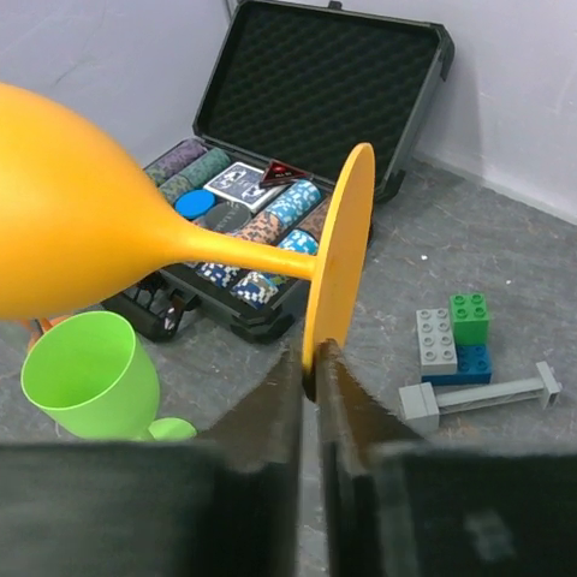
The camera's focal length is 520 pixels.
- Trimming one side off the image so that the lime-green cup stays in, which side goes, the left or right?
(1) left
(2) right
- (2) right
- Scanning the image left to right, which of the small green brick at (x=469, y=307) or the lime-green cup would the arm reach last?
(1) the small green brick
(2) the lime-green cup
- (1) the small green brick
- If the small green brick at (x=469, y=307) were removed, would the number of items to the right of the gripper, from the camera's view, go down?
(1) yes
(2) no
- (1) yes
